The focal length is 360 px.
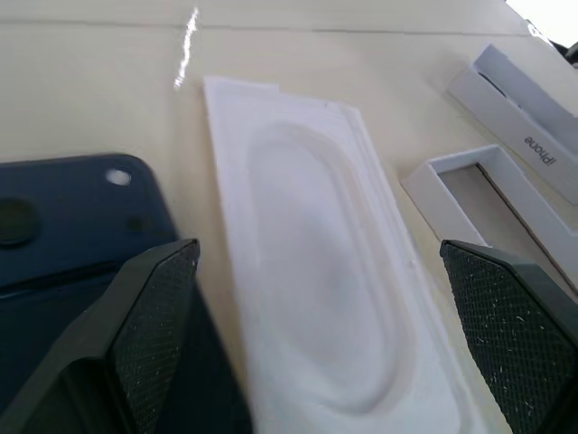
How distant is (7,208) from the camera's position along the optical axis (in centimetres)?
10.2

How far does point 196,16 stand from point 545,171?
0.958ft

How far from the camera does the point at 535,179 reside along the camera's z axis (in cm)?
28.8

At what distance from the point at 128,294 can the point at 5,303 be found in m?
0.053

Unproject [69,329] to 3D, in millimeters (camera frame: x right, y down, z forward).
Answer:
(-37, 19, 60)

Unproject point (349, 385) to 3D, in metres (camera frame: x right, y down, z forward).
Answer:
(0.021, 0.058, 0.124)

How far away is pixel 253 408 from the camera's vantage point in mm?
104

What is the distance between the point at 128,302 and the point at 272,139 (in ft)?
0.405

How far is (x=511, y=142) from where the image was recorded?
0.980 ft

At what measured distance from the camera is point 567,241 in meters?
0.224

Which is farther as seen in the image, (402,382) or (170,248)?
(402,382)

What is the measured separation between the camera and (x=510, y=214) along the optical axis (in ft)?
0.795

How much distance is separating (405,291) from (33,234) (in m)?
0.141

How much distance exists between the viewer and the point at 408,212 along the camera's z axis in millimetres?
195

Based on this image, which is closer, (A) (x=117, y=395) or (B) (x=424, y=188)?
(A) (x=117, y=395)

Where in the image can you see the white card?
(307,288)

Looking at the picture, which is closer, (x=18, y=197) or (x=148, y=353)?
(x=148, y=353)

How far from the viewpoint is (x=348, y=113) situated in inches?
8.21
